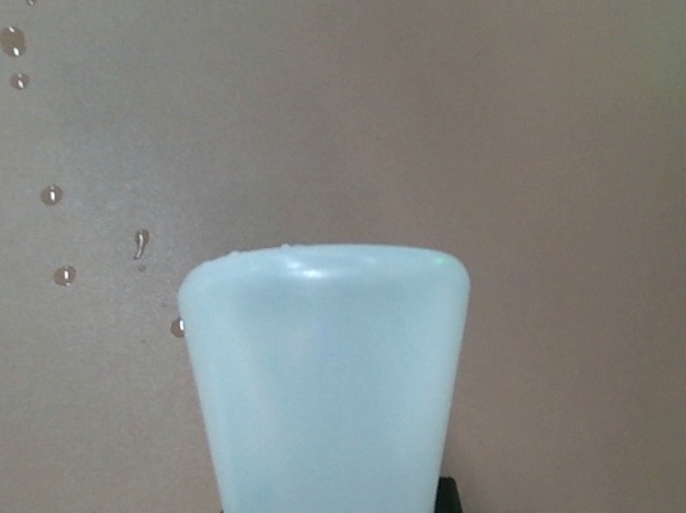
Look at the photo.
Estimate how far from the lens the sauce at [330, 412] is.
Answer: 12.1 centimeters
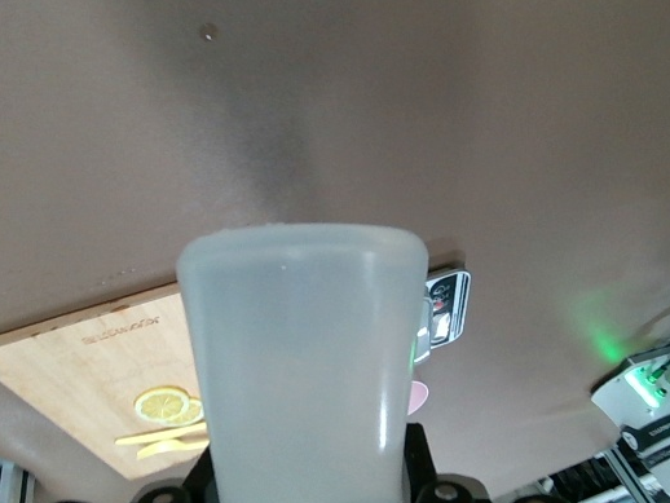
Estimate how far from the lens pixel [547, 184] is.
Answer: 52.6 centimeters
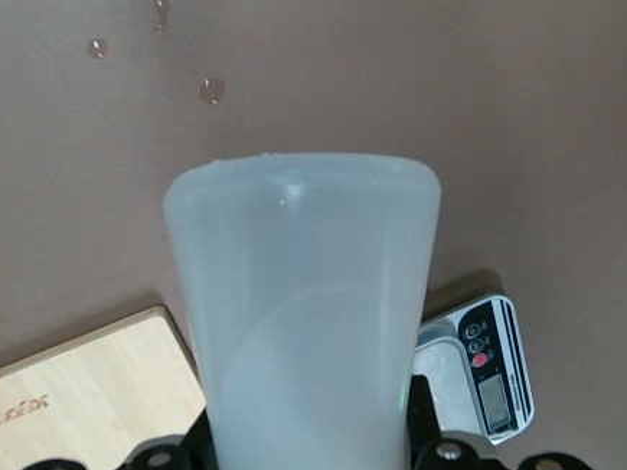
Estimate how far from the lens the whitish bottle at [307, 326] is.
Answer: 12.5 centimeters
